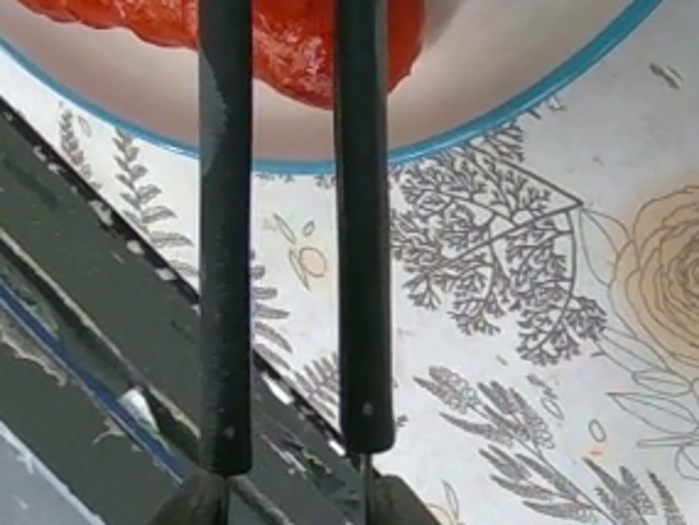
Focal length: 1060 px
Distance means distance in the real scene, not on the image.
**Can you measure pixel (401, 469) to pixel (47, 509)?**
roughly 16.7 cm

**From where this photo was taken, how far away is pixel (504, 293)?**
About 21.5 cm from the camera.

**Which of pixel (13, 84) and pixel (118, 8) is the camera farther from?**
pixel (13, 84)

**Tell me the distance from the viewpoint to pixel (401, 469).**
Maybe 25.9 cm.

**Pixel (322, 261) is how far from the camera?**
It's about 23.9 cm away.

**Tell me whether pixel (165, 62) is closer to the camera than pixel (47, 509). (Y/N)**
Y

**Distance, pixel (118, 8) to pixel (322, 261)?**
My estimate is 7.7 cm.

